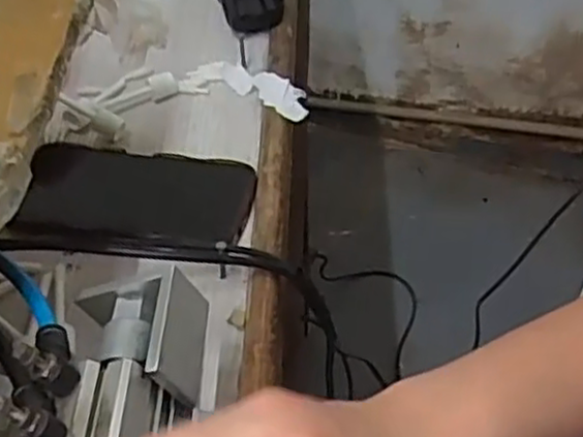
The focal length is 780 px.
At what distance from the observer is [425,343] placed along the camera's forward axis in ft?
4.68

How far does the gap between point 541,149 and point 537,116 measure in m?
0.07

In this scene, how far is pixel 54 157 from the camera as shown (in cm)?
57.9

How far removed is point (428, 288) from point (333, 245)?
202 mm

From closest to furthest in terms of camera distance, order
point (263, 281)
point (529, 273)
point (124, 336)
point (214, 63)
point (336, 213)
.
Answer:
1. point (124, 336)
2. point (263, 281)
3. point (214, 63)
4. point (529, 273)
5. point (336, 213)

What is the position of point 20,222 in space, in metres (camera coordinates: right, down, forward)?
(-0.190, 0.003, 0.540)

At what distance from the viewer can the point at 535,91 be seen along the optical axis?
1.57m

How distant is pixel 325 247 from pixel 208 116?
0.93m

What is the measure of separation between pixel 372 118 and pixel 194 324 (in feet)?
4.62

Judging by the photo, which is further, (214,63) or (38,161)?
(214,63)

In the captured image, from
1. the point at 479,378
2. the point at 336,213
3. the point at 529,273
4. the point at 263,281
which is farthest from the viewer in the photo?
the point at 336,213

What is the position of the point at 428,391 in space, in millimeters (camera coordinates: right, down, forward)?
(53, 67, 300)

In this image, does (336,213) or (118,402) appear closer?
(118,402)

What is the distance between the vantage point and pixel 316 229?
5.107 ft

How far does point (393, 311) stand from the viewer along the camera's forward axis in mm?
1439

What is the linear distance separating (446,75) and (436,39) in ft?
0.29

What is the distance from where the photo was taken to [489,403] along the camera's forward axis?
0.29 metres

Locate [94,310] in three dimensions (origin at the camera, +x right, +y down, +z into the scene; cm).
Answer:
(-10.2, 4.8, 39.9)

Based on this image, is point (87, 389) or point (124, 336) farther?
point (124, 336)

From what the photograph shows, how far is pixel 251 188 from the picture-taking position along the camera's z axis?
1.797ft

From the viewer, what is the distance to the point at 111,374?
34.0cm

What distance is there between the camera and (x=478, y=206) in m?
1.62

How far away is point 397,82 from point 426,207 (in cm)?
27.0
